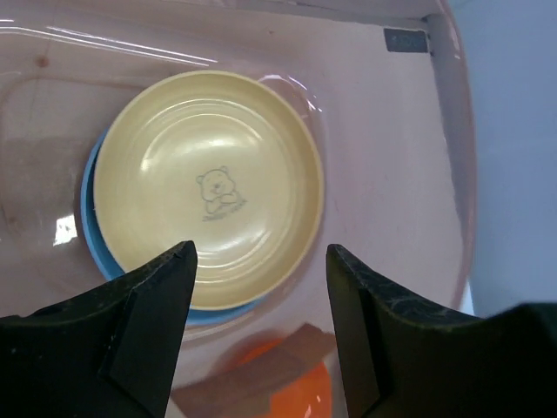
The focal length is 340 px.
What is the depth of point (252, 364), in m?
0.282
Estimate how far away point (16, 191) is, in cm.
24.0
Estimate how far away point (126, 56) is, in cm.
28.6
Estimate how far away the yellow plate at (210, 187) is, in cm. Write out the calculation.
Physical span ≈ 20.3 cm
Edge pixels: (109, 132), (312, 241)
Span in the image = sqrt((312 - 109)^2 + (241 - 132)^2) = 230 px
Distance from the camera = focal length * physical span / span in the image = 340 * 20.3 / 230 = 30.0 cm
